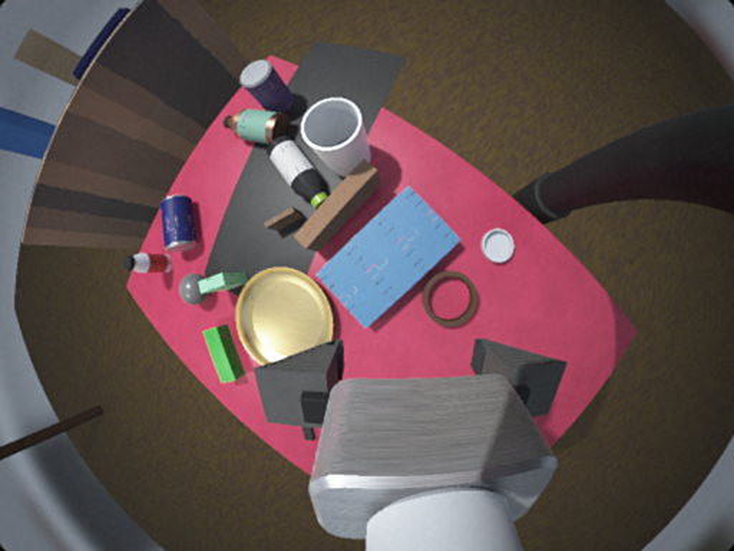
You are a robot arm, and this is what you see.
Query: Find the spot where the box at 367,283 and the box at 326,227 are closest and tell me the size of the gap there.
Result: Around 3.2cm.
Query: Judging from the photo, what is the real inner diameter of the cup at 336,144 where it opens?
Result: Around 8.1cm.
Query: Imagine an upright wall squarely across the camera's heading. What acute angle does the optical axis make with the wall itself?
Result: Around 8 deg.
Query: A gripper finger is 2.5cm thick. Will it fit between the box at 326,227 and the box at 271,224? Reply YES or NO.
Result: YES.
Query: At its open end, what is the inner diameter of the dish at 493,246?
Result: Around 5.2cm.
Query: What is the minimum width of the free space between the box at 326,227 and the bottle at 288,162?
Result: Around 1.4cm.
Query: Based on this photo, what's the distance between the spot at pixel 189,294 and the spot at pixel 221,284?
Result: Around 10.4cm.
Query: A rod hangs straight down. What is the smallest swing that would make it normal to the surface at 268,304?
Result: Around 0 deg.
